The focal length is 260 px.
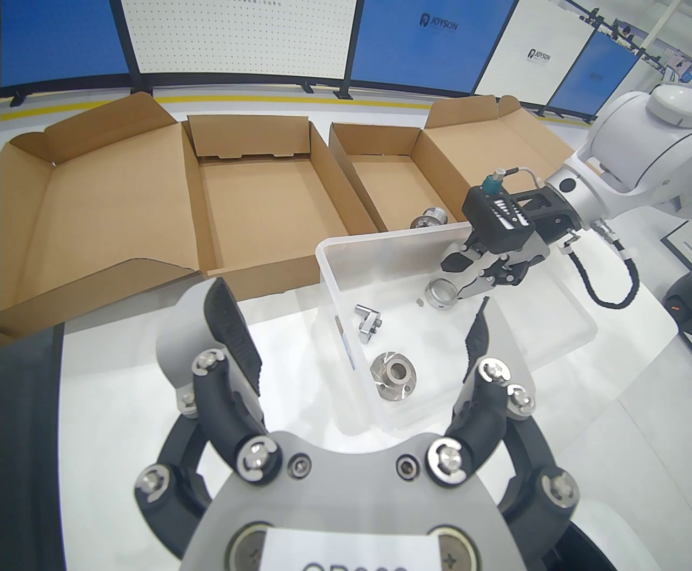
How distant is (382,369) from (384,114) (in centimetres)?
210.5

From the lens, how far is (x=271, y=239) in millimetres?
392

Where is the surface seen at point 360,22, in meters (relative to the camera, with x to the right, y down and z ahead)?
(0.108, -1.685, 1.541)

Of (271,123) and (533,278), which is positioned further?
(271,123)

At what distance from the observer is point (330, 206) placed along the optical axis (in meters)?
0.452

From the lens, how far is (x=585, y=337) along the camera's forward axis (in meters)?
0.291

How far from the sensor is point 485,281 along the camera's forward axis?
0.324 metres

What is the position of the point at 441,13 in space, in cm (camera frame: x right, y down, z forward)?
(64.9, -181.2, 156.8)

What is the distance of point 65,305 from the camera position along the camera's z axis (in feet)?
0.741

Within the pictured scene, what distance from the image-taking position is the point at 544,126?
539 mm

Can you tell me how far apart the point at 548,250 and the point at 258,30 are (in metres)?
2.056

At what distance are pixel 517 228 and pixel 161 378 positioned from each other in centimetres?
37.9

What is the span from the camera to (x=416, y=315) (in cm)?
36.9

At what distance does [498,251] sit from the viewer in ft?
0.752

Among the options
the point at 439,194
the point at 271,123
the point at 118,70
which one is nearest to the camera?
the point at 271,123

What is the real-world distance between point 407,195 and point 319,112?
5.123 feet

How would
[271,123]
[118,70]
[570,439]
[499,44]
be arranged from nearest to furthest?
[570,439], [271,123], [118,70], [499,44]

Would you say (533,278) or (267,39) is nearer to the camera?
(533,278)

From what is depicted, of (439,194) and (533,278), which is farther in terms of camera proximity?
(439,194)

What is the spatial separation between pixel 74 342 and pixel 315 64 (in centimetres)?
214.9

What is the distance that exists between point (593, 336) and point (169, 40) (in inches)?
88.63

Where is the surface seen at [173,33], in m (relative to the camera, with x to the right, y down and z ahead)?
(-0.976, -1.452, 1.343)

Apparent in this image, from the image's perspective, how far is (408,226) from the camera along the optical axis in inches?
18.50
